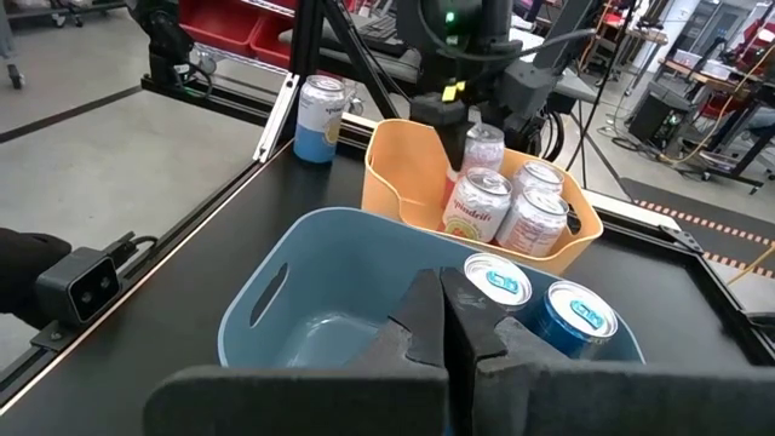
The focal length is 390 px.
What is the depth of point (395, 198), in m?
0.386
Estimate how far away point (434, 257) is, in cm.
34.3
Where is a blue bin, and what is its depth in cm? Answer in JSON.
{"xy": [319, 297], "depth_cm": 36.4}
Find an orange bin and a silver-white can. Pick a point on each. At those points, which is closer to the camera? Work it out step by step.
Orange bin: pixel (407, 162), depth ≈ 53.9 cm
Silver-white can: pixel (530, 229), depth ≈ 42.1 cm
Depths: 42.1 < 53.9
Closer to the camera: silver-white can
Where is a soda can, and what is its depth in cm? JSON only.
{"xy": [574, 322], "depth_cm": 27.3}
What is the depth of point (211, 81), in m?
0.720
